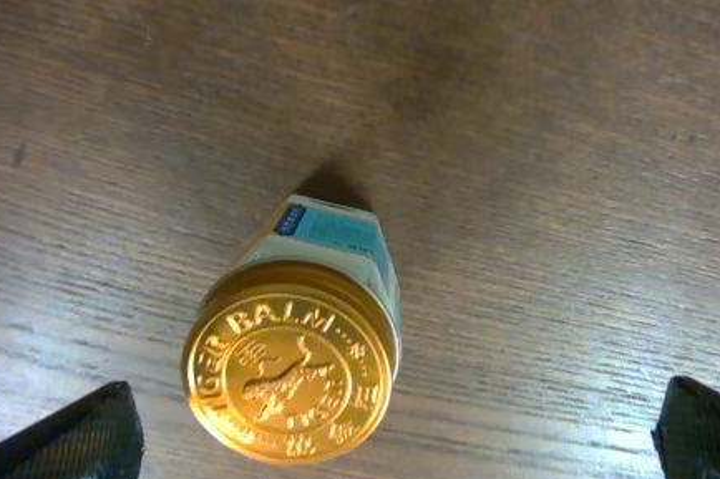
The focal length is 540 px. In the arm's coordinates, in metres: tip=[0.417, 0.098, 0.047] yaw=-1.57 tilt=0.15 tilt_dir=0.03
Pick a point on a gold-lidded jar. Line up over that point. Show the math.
Gold-lidded jar: pixel (291, 357)
Where the gripper would land: (400, 391)
Gap right in the image ≈ -0.019 m
Gap up in the image ≈ 0.008 m
Image right, in the arm's axes = (cos(yaw), sin(yaw)) = (cos(-1.57), sin(-1.57)) = (0.001, -1.000)
Image up, in the arm's axes = (-sin(yaw), cos(yaw)) = (1.000, 0.001)
Move = gap right * image right + gap up * image up = -0.019 * (0.001, -1.000) + 0.008 * (1.000, 0.001) = (0.008, 0.019) m
Goal = tip + move = (0.417, 0.098) + (0.008, 0.019) = (0.425, 0.117) m
Length of the move = sqrt(0.008^2 + 0.019^2) = 0.021 m
Lined up already (within 0.02 m)? 0.021 >= 0.02, so no
